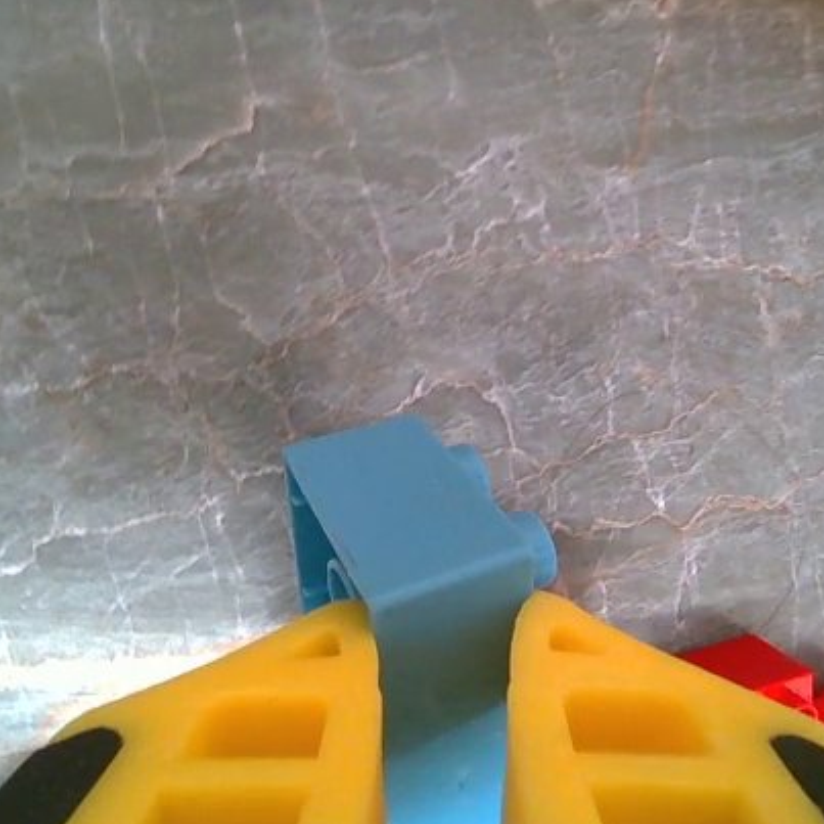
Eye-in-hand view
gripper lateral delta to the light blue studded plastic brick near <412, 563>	0.3 cm to the left
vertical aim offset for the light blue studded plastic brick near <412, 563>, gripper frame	1.4 cm up
